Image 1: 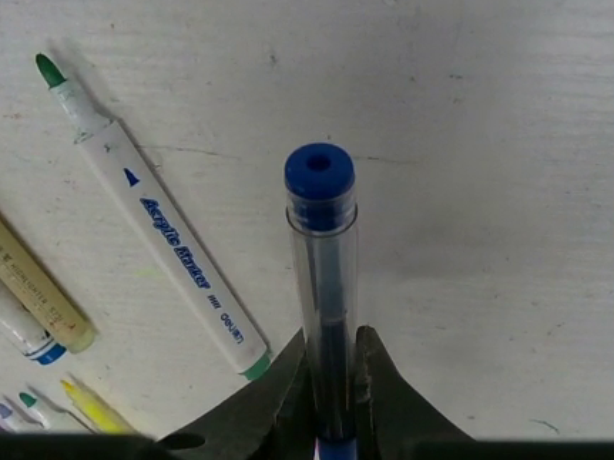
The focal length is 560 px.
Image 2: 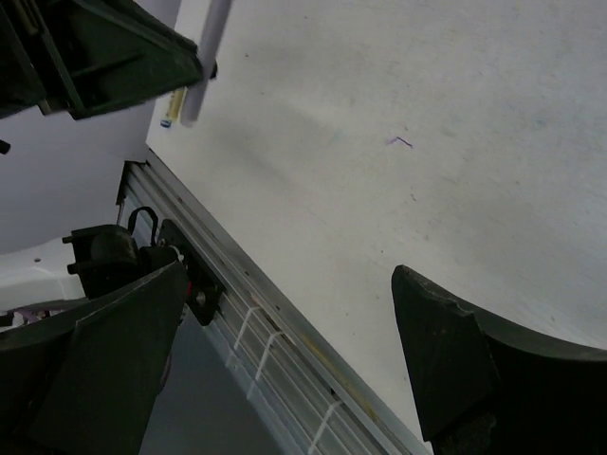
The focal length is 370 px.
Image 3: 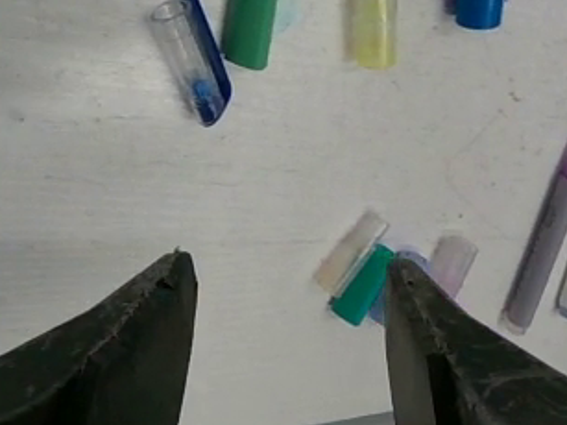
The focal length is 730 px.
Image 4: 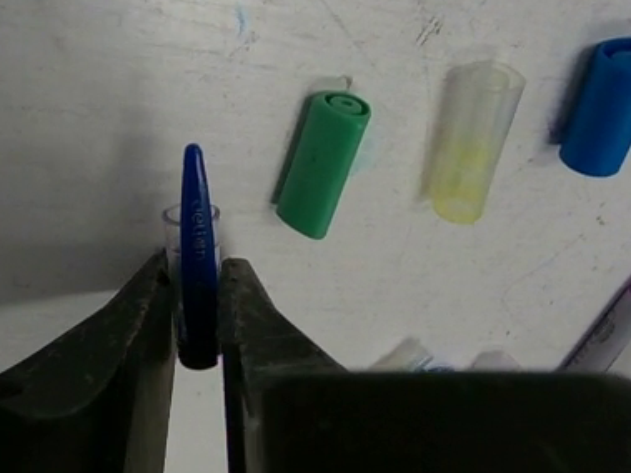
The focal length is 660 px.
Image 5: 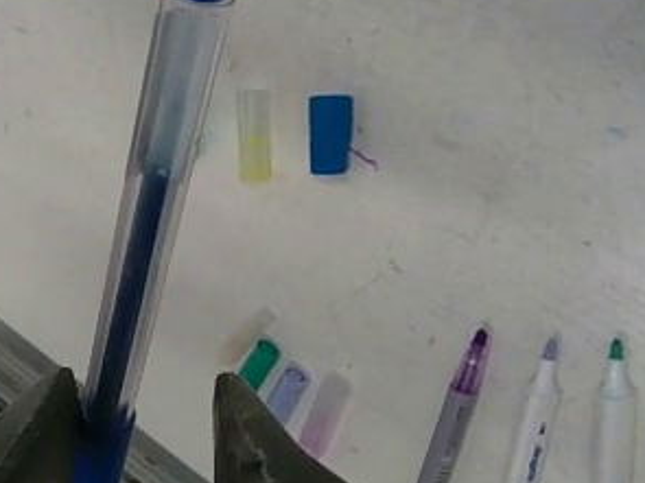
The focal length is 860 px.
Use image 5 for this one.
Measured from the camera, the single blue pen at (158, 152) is 11.4 cm away.
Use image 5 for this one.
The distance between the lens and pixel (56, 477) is 11.9 cm.
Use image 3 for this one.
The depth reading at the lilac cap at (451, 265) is 29.2 cm.
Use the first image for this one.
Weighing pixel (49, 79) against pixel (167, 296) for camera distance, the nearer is pixel (49, 79).
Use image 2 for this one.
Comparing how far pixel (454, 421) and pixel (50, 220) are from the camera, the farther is pixel (50, 220).
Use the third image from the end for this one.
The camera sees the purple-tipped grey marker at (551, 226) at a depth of 30.5 cm.
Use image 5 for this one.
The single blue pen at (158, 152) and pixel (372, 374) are 27.0 cm apart.
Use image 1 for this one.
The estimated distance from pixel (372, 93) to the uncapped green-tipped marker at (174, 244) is 7.2 cm.
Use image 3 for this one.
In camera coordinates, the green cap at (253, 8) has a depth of 19.3 cm.
